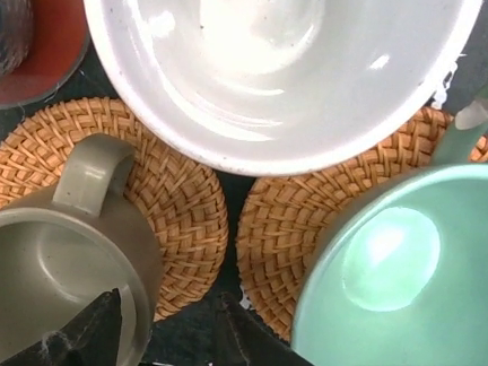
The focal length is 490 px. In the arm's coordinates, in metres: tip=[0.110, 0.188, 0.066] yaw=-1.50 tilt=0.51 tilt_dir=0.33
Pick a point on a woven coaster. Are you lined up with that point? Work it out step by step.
Woven coaster: pixel (175, 193)
Where the gripper would land: (162, 304)
Error right in the picture ≈ -0.004 m
Error up in the picture ≈ 0.021 m
Picture right, in the arm's axes = (cos(yaw), sin(yaw)) = (cos(-1.50), sin(-1.50)) = (0.071, -0.997)
Picture up, in the arm's axes = (-sin(yaw), cos(yaw)) = (0.997, 0.071)
Move = error right × picture right + error up × picture up = -0.004 × (0.071, -0.997) + 0.021 × (0.997, 0.071) = (0.021, 0.005) m
New position = tip + move = (0.110, 0.188) + (0.021, 0.005) = (0.131, 0.193) m
Distance to move = √(0.021² + 0.005²) = 0.022 m
Lined up (within 0.02 m)? 0.022 ≥ 0.02, so no
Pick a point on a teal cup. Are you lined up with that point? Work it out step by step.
Teal cup: pixel (471, 278)
Where the gripper would land: (162, 304)
Error right in the picture ≈ 0.104 m
Error up in the picture ≈ -0.001 m
Picture right, in the arm's axes = (cos(yaw), sin(yaw)) = (cos(-1.50), sin(-1.50)) = (0.071, -0.997)
Picture up, in the arm's axes = (-sin(yaw), cos(yaw)) = (0.997, 0.071)
Move = error right × picture right + error up × picture up = 0.104 × (0.071, -0.997) + (-0.001) × (0.997, 0.071) = (0.006, -0.104) m
New position = tip + move = (0.110, 0.188) + (0.006, -0.104) = (0.116, 0.084) m
Distance to move = √(0.006² + (-0.104)²) = 0.104 m
Lined up (within 0.02 m)? 0.104 ≥ 0.02, so no
